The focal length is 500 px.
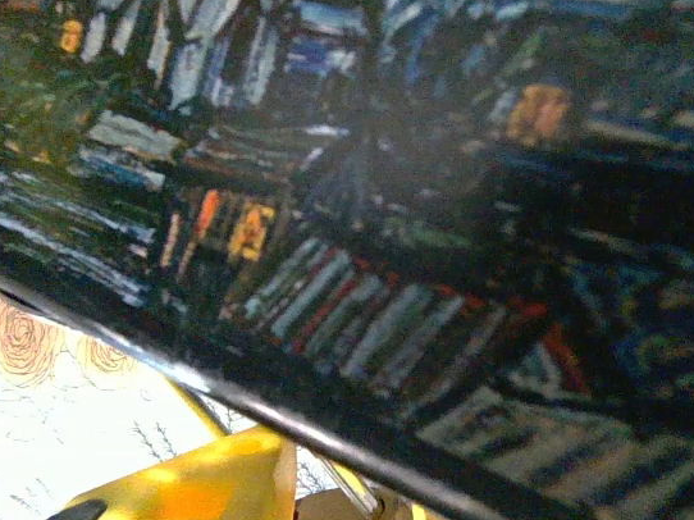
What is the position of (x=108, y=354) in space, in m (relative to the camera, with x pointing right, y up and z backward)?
(-0.076, -0.030, -0.158)

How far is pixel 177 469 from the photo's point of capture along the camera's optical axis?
7.3 cm

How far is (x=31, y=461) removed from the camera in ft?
0.547

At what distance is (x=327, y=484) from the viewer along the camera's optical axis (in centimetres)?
12.7

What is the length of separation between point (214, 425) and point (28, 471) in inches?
3.09

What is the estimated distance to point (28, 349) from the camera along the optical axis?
0.564 feet

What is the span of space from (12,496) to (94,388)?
0.172ft

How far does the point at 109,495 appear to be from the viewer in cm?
6.6

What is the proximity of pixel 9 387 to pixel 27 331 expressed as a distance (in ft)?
0.069

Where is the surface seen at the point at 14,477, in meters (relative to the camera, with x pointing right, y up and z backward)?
(-0.113, -0.074, -0.169)

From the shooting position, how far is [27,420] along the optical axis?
0.555ft

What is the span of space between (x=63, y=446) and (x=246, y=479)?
0.409 ft

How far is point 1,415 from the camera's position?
0.571 ft

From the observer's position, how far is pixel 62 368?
6.50 inches

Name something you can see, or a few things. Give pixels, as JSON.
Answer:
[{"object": "blue painted box", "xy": [444, 204]}, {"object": "thin silvery shackle", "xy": [350, 486]}]
